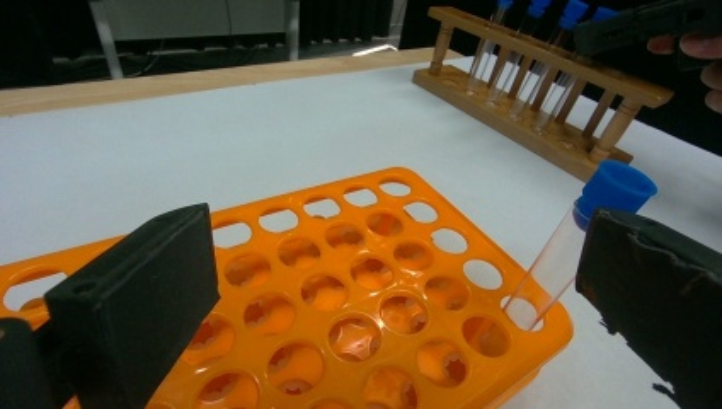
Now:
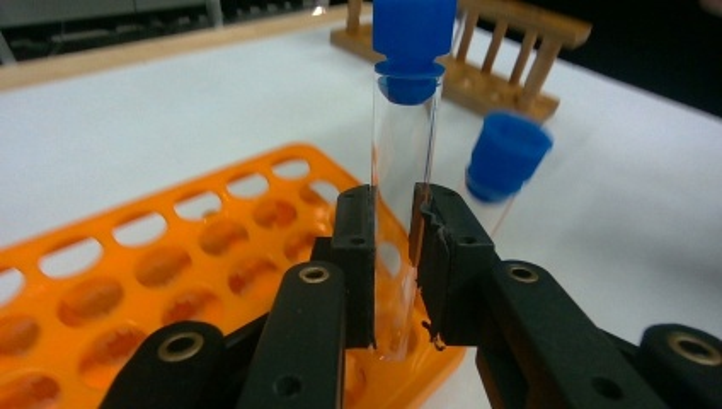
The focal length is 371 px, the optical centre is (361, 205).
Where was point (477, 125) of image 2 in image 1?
[549, 171]
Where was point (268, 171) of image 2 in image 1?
[376, 187]
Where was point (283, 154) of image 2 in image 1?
[388, 175]
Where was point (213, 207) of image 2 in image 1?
[333, 210]
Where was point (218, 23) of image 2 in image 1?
[294, 50]
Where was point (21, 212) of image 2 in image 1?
[162, 196]
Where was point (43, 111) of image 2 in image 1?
[177, 116]
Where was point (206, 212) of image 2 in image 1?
[328, 214]
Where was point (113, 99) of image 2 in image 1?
[229, 112]
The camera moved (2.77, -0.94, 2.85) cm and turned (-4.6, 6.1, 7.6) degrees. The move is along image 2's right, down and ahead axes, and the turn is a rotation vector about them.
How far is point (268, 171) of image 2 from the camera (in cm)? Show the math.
In image 1: (376, 187)
Lens distortion: small
Without the rotation = (376, 187) rotated by (4.6, -6.1, -7.6) degrees = (332, 158)
Parallax in x = 332 - 268 = 64 px
Pixels from centre = 332 - 361 = -29 px
Depth = (focal length × move right - pixels from centre × move ahead) / parallax = (371 × 2.77 - (-29) × 2.85) / 64 = (1027.67 - (-82.65)) / 64 = 1110.32 / 64 = 17.3 cm
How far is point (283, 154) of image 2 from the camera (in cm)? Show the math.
In image 1: (388, 175)
Lens distortion: small
Without the rotation = (388, 175) rotated by (4.6, -6.1, -7.6) degrees = (342, 144)
Parallax in x = 342 - 283 = 59 px
Pixels from centre = 342 - 361 = -19 px
Depth = (focal length × move right - pixels from centre × move ahead) / parallax = (371 × 2.77 - (-19) × 2.85) / 59 = (1027.67 - (-54.15)) / 59 = 1081.82 / 59 = 18.3 cm
